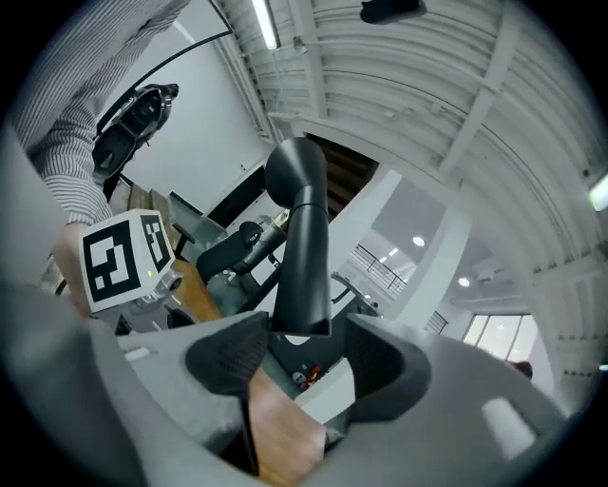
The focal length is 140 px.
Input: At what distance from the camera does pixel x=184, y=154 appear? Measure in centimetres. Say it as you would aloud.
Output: One hundred ninety-seven centimetres
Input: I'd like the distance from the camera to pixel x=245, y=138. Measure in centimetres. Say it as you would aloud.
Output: Two hundred sixty-two centimetres
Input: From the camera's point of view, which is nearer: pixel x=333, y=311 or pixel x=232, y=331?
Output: Pixel x=232, y=331
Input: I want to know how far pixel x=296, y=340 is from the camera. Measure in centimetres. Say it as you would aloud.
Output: One hundred twenty-one centimetres
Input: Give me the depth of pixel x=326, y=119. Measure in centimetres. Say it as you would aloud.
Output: One hundred sixty-five centimetres
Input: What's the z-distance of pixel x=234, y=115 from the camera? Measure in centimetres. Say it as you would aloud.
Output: Two hundred thirteen centimetres
